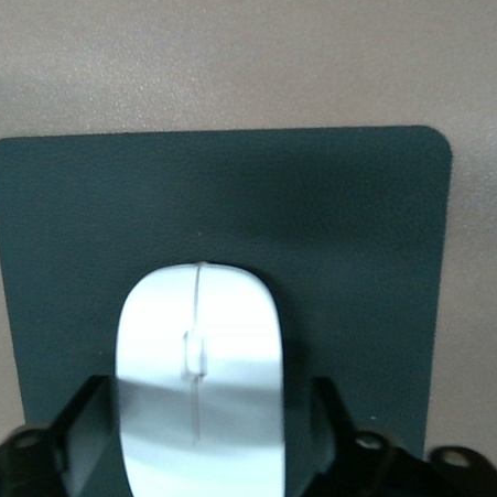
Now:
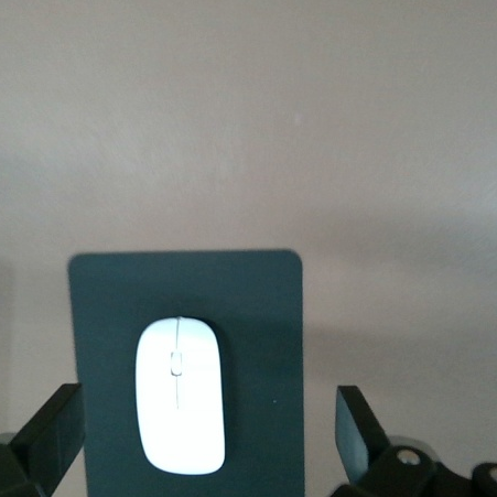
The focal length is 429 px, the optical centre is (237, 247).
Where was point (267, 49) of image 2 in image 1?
out of view
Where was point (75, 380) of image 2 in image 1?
[13, 373]
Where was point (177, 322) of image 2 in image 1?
[197, 273]
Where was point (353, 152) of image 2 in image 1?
out of view
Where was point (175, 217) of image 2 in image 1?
[194, 60]
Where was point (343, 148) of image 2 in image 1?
out of view
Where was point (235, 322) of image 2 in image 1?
[308, 273]
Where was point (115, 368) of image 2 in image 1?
[81, 354]
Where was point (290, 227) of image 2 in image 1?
[432, 79]
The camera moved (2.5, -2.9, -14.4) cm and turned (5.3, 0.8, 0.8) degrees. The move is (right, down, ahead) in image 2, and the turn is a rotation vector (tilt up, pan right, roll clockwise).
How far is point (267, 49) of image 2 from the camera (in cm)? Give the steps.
Same point in image 1: out of view, so can't triangulate
Depth ≈ 27.3 cm
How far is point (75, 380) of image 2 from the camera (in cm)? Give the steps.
Same point in image 1: (13, 373)
Lens distortion: small
Without the rotation = (13, 373) rotated by (-5.3, -0.8, -0.8) degrees = (0, 422)
Parallax in x = 0 − 75 = -75 px
Pixels from centre = 0 − 237 = -237 px
Depth = (focal length × move right − pixels from centre × move ahead) / parallax = (429 × 2.5 − (-237) × (-14.4)) / (-75) = (1072.5 − 3412.8) / (-75) = -2340.3 / (-75) = 31.2 cm
